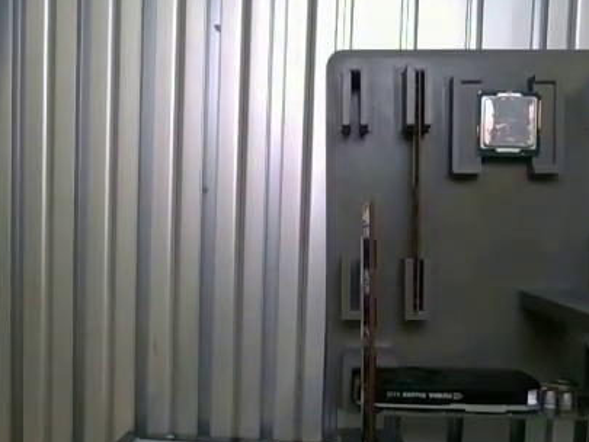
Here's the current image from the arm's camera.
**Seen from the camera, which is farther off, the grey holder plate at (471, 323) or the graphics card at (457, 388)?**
The grey holder plate is more distant.

